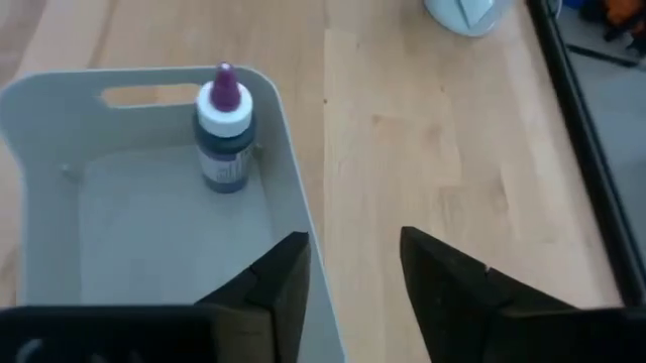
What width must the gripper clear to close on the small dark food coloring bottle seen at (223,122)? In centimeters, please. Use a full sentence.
The physical width of the small dark food coloring bottle seen at (223,122) comes out to 3.3 centimetres.
